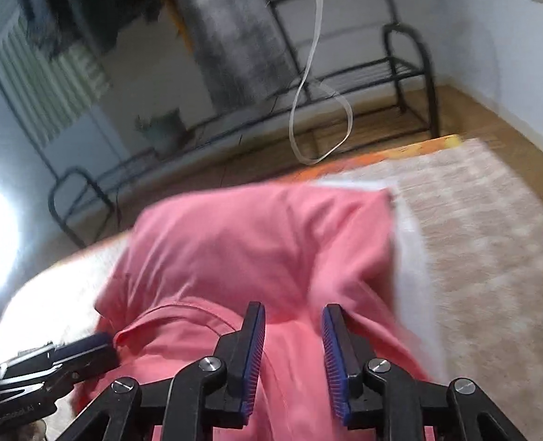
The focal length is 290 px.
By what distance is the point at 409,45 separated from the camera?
0.902m

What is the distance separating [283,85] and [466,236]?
60.4 cm

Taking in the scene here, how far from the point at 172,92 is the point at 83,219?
3.141ft

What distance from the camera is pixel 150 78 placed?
3.574 ft

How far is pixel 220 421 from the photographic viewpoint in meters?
0.062

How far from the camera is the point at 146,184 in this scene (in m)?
1.405

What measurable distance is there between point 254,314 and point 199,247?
0.099 m

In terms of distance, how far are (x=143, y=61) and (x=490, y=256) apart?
1.342 meters

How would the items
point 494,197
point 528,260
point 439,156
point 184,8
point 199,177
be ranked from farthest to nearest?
point 199,177
point 184,8
point 439,156
point 494,197
point 528,260

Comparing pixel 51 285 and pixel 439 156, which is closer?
pixel 439 156

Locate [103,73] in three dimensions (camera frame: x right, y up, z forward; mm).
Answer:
(-560, 487, 742)

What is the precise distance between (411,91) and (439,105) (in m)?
0.142

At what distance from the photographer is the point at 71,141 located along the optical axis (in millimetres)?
1248

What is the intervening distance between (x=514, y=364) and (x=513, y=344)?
1.4 cm

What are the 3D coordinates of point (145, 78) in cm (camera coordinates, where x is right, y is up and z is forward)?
(-56.8, 63.5, 109.0)

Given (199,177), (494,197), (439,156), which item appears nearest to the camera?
(494,197)

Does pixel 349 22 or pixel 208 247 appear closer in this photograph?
pixel 208 247

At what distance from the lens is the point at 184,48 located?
3.326 feet

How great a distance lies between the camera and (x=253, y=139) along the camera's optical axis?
120.9 centimetres

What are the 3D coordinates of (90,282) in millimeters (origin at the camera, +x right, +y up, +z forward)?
(-272, -88, 362)

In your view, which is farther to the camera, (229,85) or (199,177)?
(199,177)

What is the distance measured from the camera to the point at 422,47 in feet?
1.871

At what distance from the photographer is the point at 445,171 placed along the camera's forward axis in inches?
10.24
